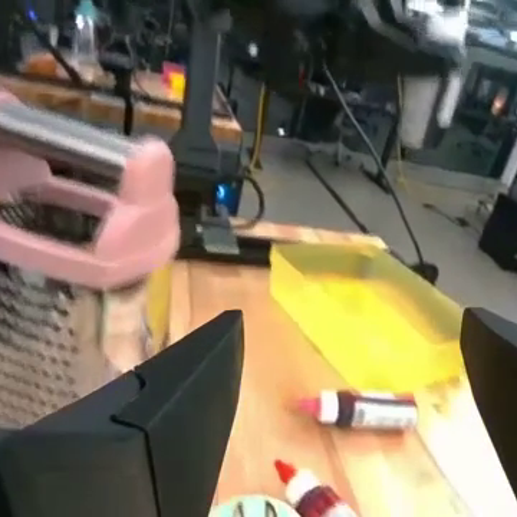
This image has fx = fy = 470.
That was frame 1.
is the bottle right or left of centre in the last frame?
right
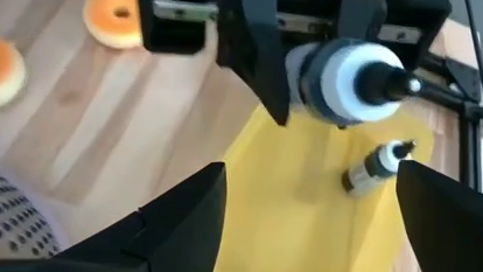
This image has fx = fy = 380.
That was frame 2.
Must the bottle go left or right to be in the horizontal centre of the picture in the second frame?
left
